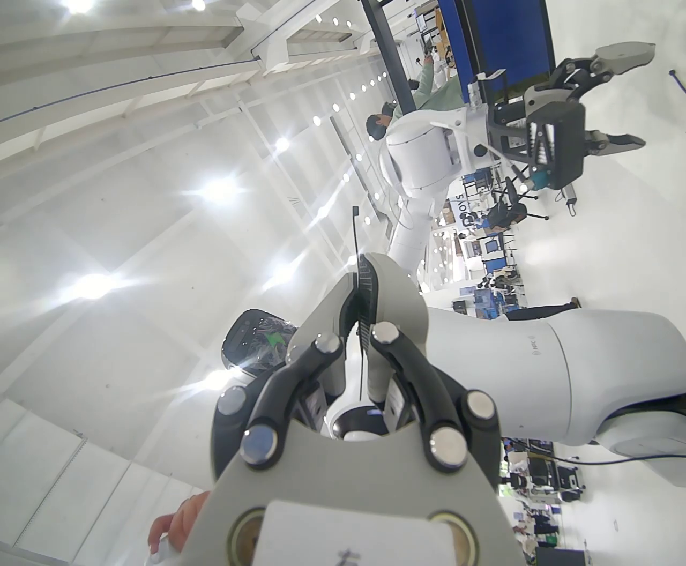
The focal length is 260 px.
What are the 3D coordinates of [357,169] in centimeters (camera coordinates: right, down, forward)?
(8.8, -235.2, 596.4)

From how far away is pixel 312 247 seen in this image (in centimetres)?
449.8

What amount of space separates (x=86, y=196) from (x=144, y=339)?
1529 millimetres

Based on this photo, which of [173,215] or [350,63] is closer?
[173,215]

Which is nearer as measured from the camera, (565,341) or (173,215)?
(565,341)

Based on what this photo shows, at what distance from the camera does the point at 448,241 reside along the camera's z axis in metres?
5.484

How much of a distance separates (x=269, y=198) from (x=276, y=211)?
22.3cm

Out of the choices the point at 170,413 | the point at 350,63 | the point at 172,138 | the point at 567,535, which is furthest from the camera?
the point at 350,63

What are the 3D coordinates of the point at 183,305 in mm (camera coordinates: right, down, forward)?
(-1975, 398, 2850)

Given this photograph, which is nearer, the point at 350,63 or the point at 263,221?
the point at 263,221

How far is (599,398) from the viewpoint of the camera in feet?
1.205

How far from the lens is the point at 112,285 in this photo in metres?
2.364

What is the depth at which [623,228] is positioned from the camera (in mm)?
1533

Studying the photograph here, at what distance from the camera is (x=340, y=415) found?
1.512 ft

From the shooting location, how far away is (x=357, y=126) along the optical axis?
6.014 meters

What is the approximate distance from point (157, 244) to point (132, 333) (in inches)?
38.18

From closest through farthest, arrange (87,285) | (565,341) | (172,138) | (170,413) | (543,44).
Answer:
(565,341) → (543,44) → (87,285) → (170,413) → (172,138)

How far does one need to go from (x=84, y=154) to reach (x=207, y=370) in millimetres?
2645

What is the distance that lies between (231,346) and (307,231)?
4.058 metres

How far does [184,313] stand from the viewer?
284.7 centimetres

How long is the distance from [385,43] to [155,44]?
3.705 m

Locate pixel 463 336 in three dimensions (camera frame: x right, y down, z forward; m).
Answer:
(0.206, 0.123, 0.482)

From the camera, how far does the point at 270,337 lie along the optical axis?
604 mm
